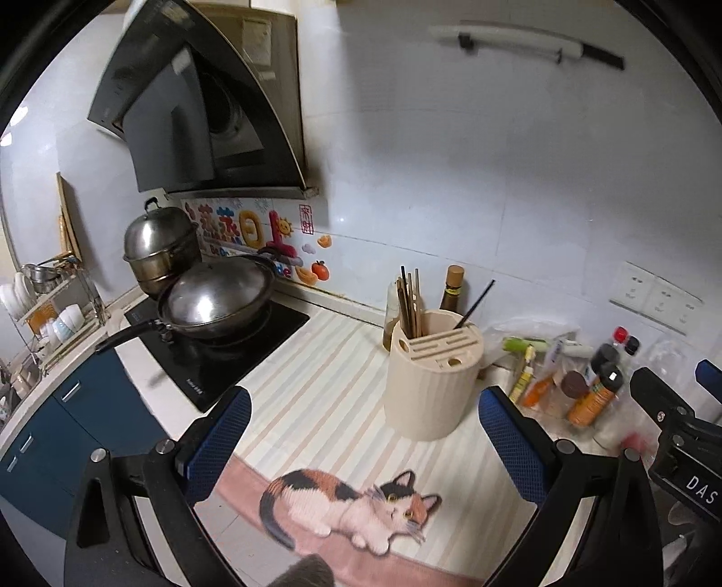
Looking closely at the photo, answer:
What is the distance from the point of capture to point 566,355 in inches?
18.22

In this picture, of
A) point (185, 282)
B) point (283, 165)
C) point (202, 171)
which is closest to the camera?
point (202, 171)

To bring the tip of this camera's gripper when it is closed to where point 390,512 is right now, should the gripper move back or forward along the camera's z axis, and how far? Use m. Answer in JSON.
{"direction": "forward", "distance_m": 0.225}

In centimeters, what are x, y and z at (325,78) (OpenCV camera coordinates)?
(-8.2, -48.7, 44.5)

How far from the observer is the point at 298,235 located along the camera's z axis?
73.6 centimetres

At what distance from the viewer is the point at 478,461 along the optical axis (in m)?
0.419

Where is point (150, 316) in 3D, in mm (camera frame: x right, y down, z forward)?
(-785, 41, 800)

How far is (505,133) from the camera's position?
35.7 centimetres

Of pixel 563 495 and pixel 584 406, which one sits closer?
pixel 563 495

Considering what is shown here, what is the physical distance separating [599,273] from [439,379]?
37.8 centimetres

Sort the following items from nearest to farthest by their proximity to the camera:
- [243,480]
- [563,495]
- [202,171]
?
[563,495] → [243,480] → [202,171]

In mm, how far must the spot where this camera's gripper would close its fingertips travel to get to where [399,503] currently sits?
378

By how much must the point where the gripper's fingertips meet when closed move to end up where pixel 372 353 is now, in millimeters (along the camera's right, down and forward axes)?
(21, 79, 528)

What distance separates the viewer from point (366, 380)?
0.593 meters

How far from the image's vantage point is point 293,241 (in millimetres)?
756

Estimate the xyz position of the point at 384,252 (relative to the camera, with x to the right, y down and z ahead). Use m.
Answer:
(0.047, -0.122, 0.626)

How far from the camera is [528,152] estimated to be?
0.353 meters

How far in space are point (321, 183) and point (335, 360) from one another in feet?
1.379

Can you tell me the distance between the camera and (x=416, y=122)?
0.425 m

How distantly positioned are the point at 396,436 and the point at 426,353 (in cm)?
20.8

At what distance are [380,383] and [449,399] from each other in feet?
0.723

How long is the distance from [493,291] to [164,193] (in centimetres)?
126.1

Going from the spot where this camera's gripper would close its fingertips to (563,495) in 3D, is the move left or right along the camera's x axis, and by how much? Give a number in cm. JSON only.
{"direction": "right", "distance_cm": 5.2}

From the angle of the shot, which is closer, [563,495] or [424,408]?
[563,495]

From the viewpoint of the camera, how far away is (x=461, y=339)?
0.402 metres

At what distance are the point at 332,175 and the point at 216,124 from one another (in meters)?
0.322
